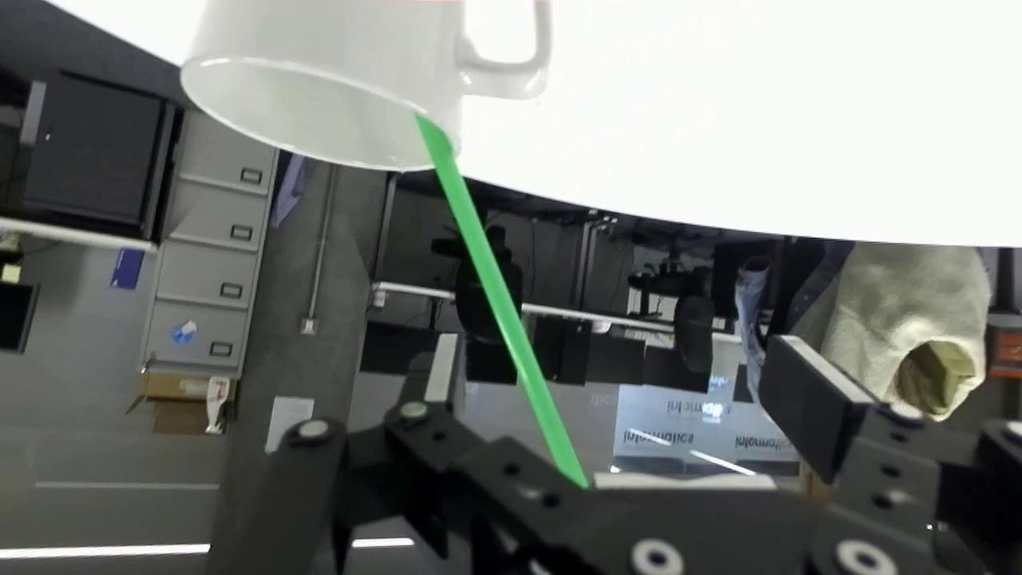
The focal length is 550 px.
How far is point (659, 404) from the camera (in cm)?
465.8
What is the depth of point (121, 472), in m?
3.143
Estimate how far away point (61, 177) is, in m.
2.360
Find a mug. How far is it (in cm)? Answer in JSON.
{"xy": [334, 49], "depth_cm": 14.8}
